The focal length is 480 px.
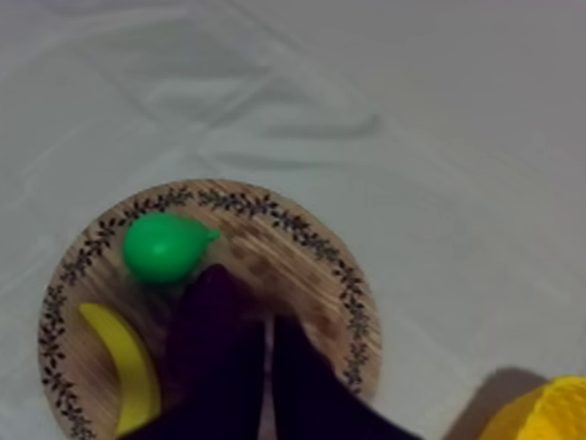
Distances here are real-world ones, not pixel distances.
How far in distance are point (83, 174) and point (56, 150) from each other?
0.149 ft

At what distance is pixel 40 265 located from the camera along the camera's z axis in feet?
1.345

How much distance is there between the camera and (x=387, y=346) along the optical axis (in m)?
0.433

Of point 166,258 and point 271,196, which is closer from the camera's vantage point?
point 166,258

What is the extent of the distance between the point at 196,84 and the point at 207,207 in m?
0.156

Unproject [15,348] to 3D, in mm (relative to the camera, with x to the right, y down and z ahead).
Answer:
(-251, 117, 374)

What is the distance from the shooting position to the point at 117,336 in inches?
14.40

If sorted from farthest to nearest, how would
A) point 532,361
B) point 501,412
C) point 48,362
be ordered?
point 532,361
point 501,412
point 48,362

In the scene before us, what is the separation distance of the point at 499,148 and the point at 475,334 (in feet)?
0.770

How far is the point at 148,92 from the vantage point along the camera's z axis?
0.506 metres

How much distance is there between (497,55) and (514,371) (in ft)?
1.209

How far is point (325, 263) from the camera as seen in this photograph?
44.6 centimetres

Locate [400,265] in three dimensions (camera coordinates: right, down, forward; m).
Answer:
(0.106, 0.045, 0.469)

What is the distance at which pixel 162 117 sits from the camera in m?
0.495

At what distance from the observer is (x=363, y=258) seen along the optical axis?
465 millimetres

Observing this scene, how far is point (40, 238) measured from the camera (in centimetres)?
42.1

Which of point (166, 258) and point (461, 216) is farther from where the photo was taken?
point (461, 216)

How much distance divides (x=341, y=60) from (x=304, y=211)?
0.207 m

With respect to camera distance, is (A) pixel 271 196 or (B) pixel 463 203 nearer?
(A) pixel 271 196

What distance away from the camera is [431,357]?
0.436 metres

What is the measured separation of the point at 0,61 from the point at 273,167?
371 mm

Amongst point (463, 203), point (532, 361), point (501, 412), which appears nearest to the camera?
point (501, 412)

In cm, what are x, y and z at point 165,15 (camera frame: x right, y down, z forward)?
(-16.1, -25.9, 55.6)
